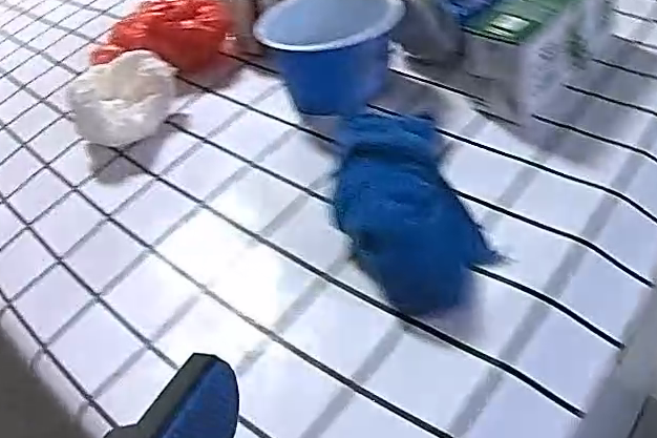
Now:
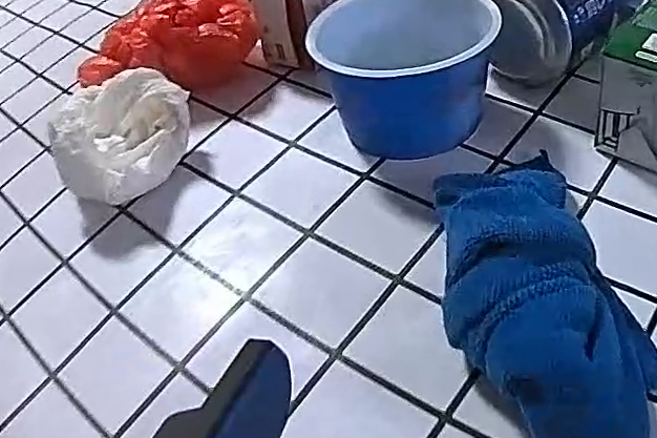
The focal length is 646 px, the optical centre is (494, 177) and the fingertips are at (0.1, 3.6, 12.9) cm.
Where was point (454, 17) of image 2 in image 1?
[363, 8]
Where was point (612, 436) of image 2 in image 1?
[428, 281]
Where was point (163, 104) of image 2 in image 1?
[154, 76]
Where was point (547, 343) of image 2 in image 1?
[381, 209]
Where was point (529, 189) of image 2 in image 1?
[394, 121]
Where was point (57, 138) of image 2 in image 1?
[73, 103]
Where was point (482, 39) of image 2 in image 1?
[381, 23]
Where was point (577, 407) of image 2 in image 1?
[403, 257]
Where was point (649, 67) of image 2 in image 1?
[499, 40]
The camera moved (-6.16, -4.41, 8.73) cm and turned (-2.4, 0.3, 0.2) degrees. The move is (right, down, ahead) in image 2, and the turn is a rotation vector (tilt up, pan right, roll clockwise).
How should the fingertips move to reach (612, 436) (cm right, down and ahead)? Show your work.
Same point in image 1: (428, 281)
Lens distortion: large, but it mostly cancels out here
Without the rotation = (428, 281) rotated by (2.4, -0.3, -0.2) degrees = (425, 254)
Disparity in x = 425 − 612 = -187 px
Pixels from centre = 425 − 494 = -69 px
Depth = (focal length × move right − pixels from centre × move ahead) ÷ disparity = (646 × (-6.16) − (-69) × 8.73) ÷ (-187) = (-3979.36 − (-602.37)) ÷ (-187) = -3376.99 ÷ (-187) = 18.1 cm
Right of the camera ≈ 3.6 cm
Down from the camera ≈ 7.8 cm
Offset = (right, down, depth) − fingertips = (3.6, 7.8, 18.1) − (0.1, 3.6, 12.9) = (3.5, 4.2, 5.2) cm
Is that point where the fingertips would close? no
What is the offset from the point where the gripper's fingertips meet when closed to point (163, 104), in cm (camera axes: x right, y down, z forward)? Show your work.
Same point in image 1: (154, 76)
Lens distortion: too large to triangulate
Estimated depth ≈ 27.8 cm
Right of the camera ≈ -15.8 cm
Down from the camera ≈ -3.5 cm
Offset = (right, down, depth) − fingertips = (-15.8, -3.5, 27.8) − (0.1, 3.6, 12.9) = (-15.9, -7.1, 14.9) cm
Is that point where the fingertips would close? no
